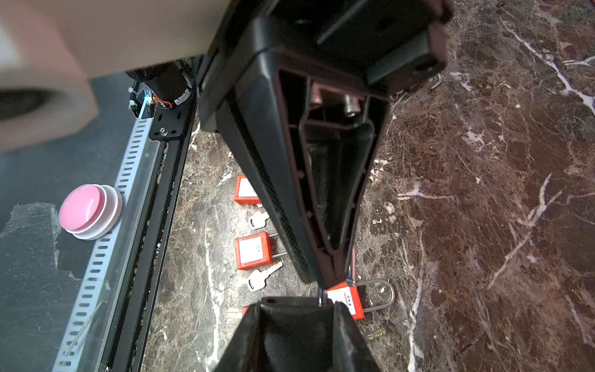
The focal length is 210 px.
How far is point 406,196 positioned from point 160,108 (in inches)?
18.23

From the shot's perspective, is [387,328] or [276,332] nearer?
[276,332]

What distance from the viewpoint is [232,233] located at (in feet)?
1.031

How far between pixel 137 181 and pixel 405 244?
0.438 m

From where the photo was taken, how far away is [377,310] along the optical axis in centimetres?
25.3

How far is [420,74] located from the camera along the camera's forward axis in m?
0.085

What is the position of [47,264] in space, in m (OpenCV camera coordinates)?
(-0.404, 0.119, 0.334)

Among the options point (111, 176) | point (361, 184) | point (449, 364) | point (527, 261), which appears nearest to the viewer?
point (361, 184)

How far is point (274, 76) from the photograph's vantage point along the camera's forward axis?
0.209 feet

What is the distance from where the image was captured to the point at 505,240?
261mm

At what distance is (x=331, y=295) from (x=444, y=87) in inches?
13.86

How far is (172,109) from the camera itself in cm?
41.5

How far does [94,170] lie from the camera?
393 millimetres

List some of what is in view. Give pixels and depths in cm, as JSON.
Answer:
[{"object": "key", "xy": [321, 297], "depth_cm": 9.2}]

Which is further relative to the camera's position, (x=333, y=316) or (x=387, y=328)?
(x=387, y=328)

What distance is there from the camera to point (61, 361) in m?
0.277

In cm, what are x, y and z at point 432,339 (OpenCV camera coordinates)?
(15.0, 16.0, 23.5)

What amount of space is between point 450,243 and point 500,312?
7.9 cm
